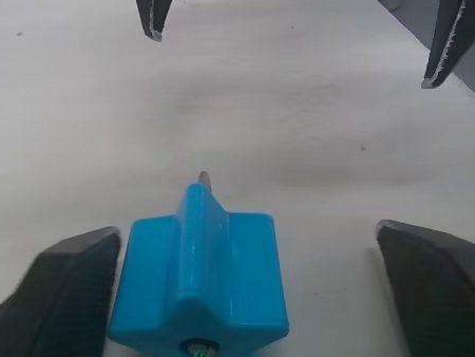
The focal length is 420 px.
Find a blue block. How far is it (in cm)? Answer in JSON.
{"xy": [202, 266], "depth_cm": 7.3}
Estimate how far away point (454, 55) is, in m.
0.090
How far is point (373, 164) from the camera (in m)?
0.133
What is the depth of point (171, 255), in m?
0.084
